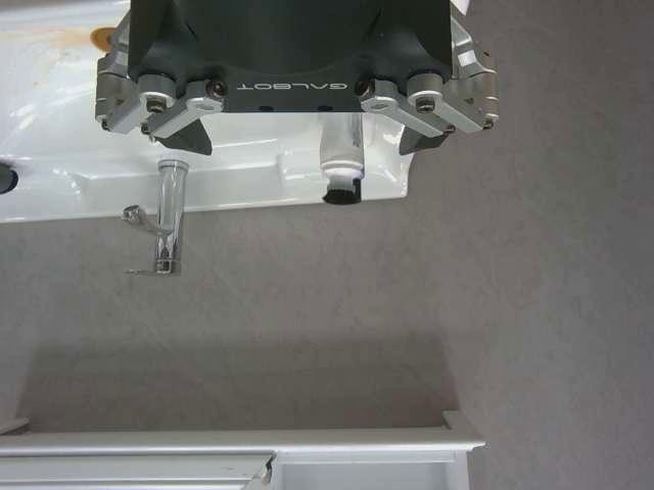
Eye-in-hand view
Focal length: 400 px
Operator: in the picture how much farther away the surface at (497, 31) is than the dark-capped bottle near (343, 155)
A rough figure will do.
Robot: 40 cm
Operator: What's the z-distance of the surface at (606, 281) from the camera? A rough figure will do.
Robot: 68 cm
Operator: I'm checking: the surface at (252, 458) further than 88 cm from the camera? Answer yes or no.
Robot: No
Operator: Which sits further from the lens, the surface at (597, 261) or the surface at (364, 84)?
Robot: The surface at (597, 261)
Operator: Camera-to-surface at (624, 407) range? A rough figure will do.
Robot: 66 cm
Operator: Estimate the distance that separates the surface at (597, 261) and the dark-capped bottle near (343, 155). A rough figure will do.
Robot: 57 cm
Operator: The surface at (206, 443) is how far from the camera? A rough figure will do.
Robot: 58 cm
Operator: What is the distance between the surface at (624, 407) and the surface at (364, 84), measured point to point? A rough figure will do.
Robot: 79 cm
